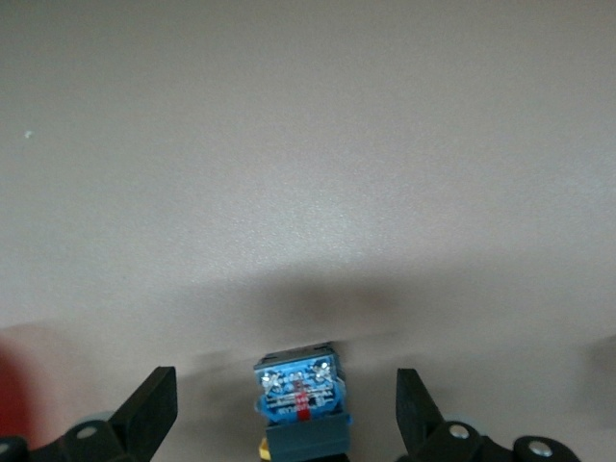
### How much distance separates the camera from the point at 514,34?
Roughly 18.1 centimeters.

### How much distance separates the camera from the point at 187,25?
Roughly 18.7 centimeters.

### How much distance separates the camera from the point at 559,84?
Roughly 17.9 centimeters.

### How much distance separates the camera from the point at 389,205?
Roughly 17.8 centimeters.

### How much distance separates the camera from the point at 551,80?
Roughly 17.9 centimeters.

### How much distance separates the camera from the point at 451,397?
Roughly 17.1 centimeters.

